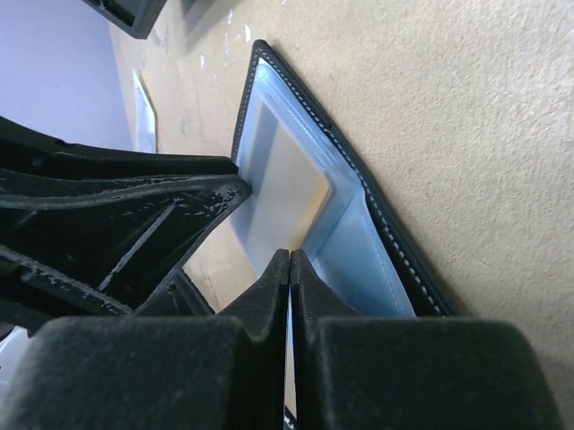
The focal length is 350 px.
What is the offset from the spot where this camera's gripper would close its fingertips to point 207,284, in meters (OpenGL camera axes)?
(-0.085, -0.049, -0.205)

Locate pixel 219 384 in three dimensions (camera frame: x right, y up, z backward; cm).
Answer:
(-0.7, -1.5, -3.1)

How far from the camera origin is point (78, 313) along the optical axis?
0.494 ft

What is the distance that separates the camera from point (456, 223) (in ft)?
0.311

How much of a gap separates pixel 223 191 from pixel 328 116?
2.45 inches

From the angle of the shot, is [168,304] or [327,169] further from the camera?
[168,304]

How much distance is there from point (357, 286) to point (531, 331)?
5.5 centimetres

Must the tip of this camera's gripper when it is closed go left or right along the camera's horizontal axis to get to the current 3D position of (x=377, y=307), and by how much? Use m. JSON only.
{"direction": "right", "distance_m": 0.029}

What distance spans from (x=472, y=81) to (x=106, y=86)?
0.630 metres

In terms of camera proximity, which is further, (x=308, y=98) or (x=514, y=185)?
(x=308, y=98)

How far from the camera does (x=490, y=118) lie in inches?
3.18

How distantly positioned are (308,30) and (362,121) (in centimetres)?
4.4

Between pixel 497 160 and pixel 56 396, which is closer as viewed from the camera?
pixel 56 396

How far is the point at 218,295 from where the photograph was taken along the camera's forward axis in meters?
0.329

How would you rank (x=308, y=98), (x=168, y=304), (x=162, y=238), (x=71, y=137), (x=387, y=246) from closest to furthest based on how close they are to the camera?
(x=387, y=246) < (x=308, y=98) < (x=162, y=238) < (x=168, y=304) < (x=71, y=137)

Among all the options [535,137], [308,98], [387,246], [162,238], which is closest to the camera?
[535,137]

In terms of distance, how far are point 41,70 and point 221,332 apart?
661 mm

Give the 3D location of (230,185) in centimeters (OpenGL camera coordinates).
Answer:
(-2.9, 1.6, -16.5)

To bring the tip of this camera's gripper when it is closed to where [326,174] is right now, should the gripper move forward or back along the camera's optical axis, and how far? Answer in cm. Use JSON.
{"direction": "back", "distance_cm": 2.7}

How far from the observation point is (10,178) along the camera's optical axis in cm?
12.2

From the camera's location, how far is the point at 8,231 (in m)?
0.126

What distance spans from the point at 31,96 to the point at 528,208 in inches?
26.07

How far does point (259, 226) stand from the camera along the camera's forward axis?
0.177 m

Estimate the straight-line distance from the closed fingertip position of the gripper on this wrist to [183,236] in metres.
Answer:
0.054

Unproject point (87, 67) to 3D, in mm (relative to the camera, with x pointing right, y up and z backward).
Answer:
(-327, 242, -553)

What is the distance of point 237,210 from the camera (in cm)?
20.0

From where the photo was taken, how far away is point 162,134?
0.374 m
